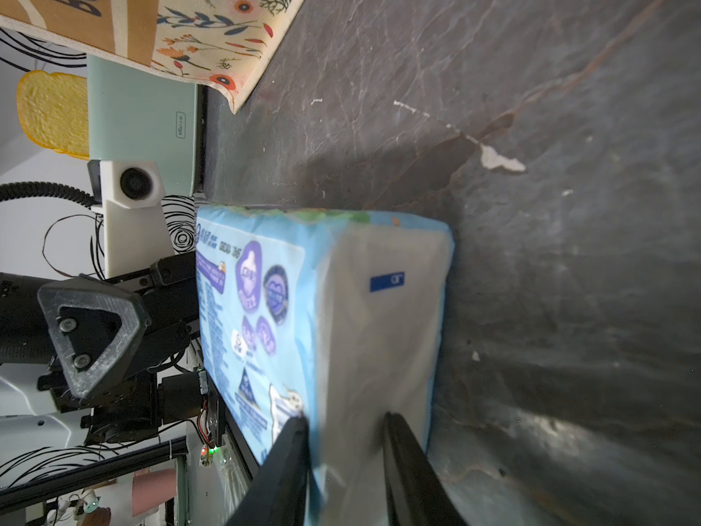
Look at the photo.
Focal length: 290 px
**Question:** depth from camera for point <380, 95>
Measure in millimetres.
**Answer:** Around 138 mm

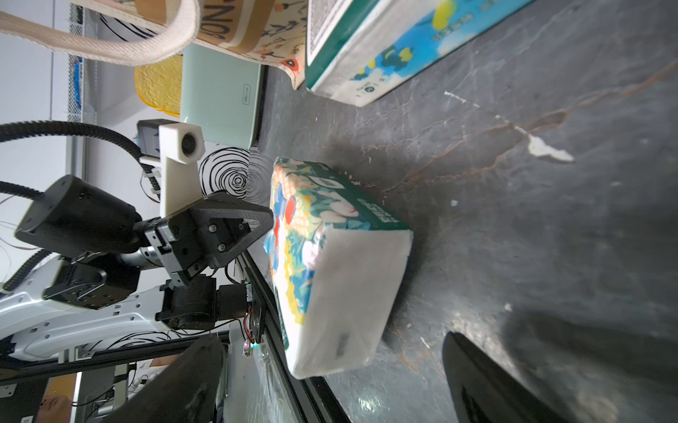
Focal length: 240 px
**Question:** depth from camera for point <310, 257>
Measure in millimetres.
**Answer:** Around 113 mm

